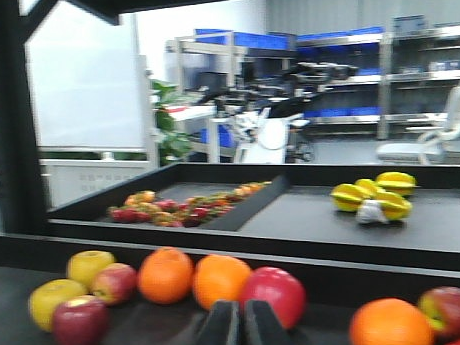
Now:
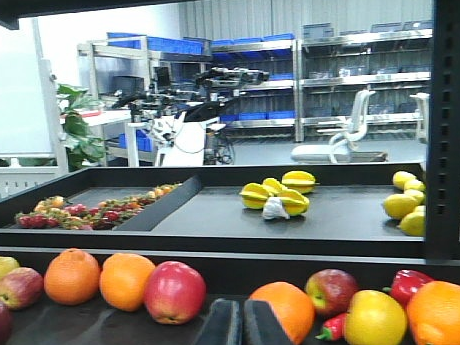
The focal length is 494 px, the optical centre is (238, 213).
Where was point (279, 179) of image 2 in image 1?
[373, 180]
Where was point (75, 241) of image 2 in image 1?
[167, 238]
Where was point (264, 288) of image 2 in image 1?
[375, 304]
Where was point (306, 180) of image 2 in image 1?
[404, 182]
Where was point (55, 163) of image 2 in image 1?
[145, 158]
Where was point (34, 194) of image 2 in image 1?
[126, 188]
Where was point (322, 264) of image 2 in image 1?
[435, 279]
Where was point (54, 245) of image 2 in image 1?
[147, 241]
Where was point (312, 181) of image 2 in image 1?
[411, 183]
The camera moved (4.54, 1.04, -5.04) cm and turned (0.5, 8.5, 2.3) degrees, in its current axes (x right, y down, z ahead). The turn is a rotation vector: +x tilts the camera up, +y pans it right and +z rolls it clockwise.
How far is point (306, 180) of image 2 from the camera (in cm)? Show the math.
In image 1: (404, 182)
Lens distortion: small
With the camera's turn undone = (404, 182) rotated by (-0.5, -8.5, -2.3) degrees = (324, 182)
Shift in x = 324 − 306 = 18 px
Pixels from centre = 324 − 238 = 86 px
Depth = (focal length × move right − pixels from centre × move ahead) ÷ shift = (494 × 4.54 − 86 × (-5.04)) ÷ 18 = (2242.76 − (-433.44)) ÷ 18 = 2676.2 ÷ 18 = 148.7 cm
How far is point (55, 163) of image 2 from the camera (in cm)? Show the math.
In image 1: (145, 158)
Lens distortion: small
With the camera's turn undone = (145, 158) rotated by (-0.5, -8.5, -2.3) degrees = (64, 166)
Shift in x = 64 − 55 = 9 px, too small to triangulate
Depth by eye ≈ 176.3 cm
